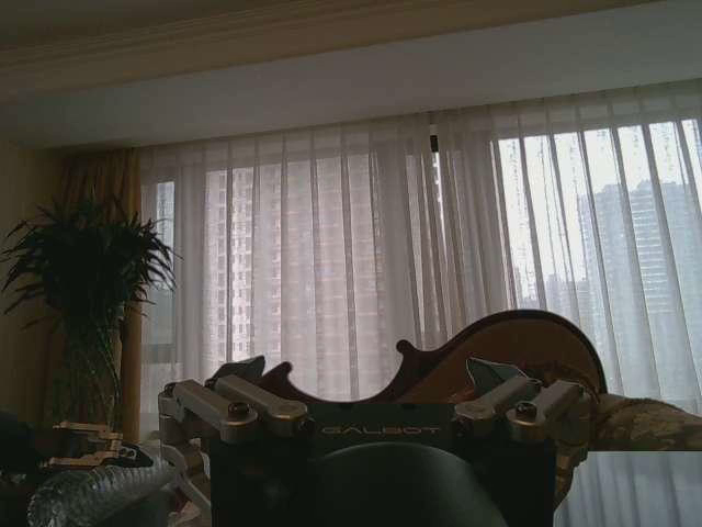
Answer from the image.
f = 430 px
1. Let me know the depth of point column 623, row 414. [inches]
Depth: 53.8 in.
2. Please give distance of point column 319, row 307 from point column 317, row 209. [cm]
Roughly 62.0 cm in a straight line.
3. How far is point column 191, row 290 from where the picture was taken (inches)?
Roughly 108.7 in.
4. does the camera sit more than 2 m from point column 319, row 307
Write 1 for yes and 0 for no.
1
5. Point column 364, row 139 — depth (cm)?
About 273.2 cm from the camera.
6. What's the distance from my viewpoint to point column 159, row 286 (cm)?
I'd say 277.6 cm.
